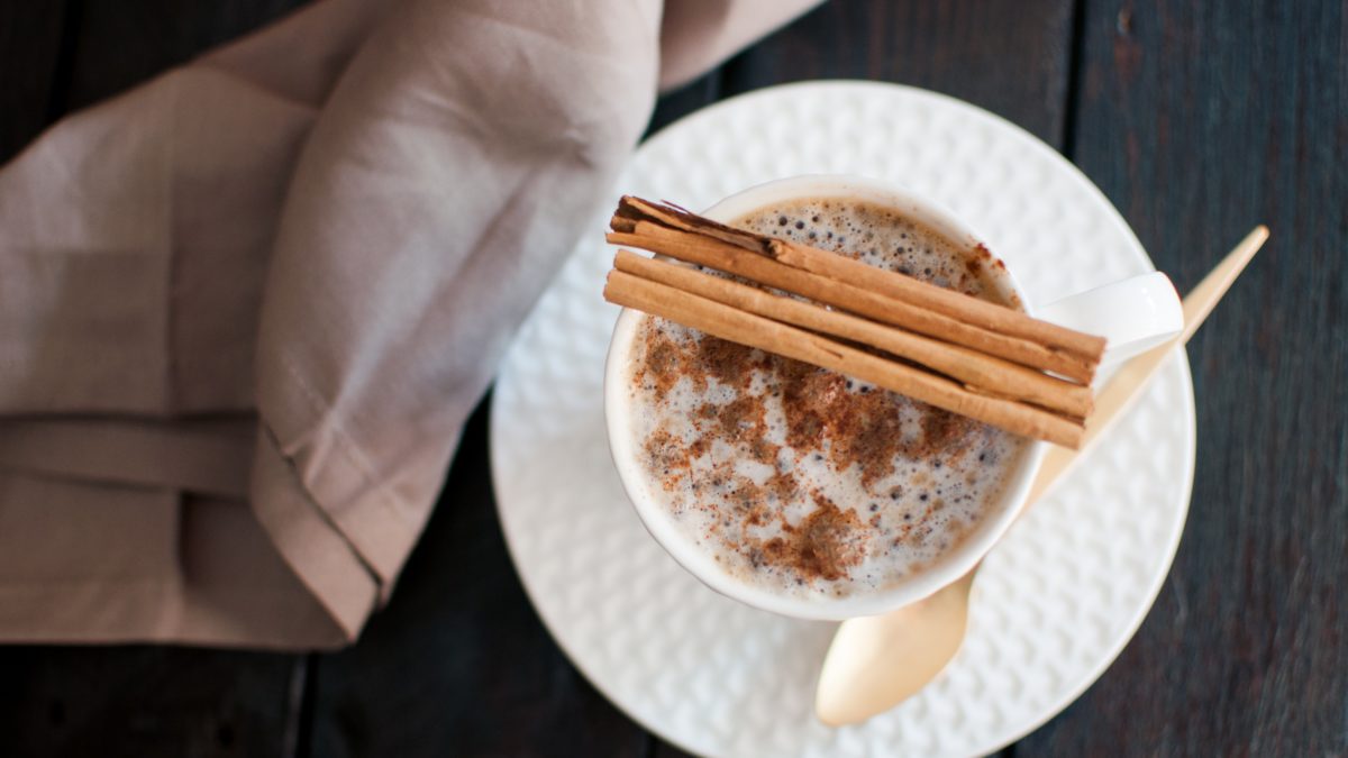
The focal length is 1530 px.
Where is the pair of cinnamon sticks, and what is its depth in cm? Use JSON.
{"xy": [858, 322], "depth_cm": 29.8}
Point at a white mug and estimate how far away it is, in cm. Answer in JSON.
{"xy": [1085, 313], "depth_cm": 29.4}
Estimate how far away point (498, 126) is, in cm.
34.8
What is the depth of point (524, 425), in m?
0.355
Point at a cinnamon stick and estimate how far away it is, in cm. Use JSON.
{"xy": [841, 295], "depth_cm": 29.9}
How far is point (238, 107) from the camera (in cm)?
37.5
